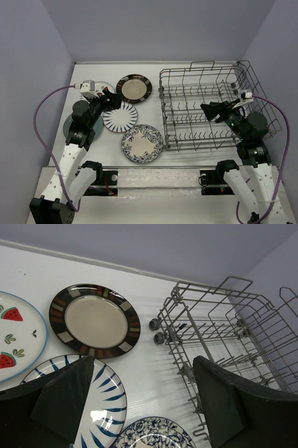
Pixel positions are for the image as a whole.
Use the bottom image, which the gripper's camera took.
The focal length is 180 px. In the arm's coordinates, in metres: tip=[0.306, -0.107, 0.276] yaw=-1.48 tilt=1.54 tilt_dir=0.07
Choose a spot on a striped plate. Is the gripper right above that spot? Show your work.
Striped plate: at (105, 396)
Where the gripper would land: (83, 423)
Offset right in the image ~ 0.033 m
Offset up in the image ~ 0.053 m
Image right, in the arm's axes = (cos(yaw), sin(yaw)) = (cos(-1.48), sin(-1.48)) = (0.091, -0.996)
Image up, in the arm's axes = (-sin(yaw), cos(yaw)) = (0.996, 0.091)
Move = offset right * image right + offset up * image up = 0.033 * (0.091, -0.996) + 0.053 * (0.996, 0.091) = (0.056, -0.028) m
Target = tip + move = (0.306, -0.107) + (0.056, -0.028) = (0.362, -0.135) m
Length of the move = sqrt(0.056**2 + (-0.028)**2) = 0.063 m
Lined up (within 0.02 m)? 0.063 >= 0.02, so no
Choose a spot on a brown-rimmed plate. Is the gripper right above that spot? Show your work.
Brown-rimmed plate: at (95, 320)
Where the gripper would land: (83, 423)
Offset right in the image ~ -0.020 m (measured in the arm's xy plane; from this camera angle, the point appears right of the landing spot)
Offset up in the image ~ 0.242 m
Image right, in the arm's axes = (cos(yaw), sin(yaw)) = (cos(-1.48), sin(-1.48)) = (0.091, -0.996)
Image up, in the arm's axes = (-sin(yaw), cos(yaw)) = (0.996, 0.091)
Move = offset right * image right + offset up * image up = -0.020 * (0.091, -0.996) + 0.242 * (0.996, 0.091) = (0.239, 0.042) m
Target = tip + move = (0.306, -0.107) + (0.239, 0.042) = (0.545, -0.065) m
Length of the move = sqrt(0.239**2 + 0.042**2) = 0.243 m
Lined up (within 0.02 m)? 0.243 >= 0.02, so no
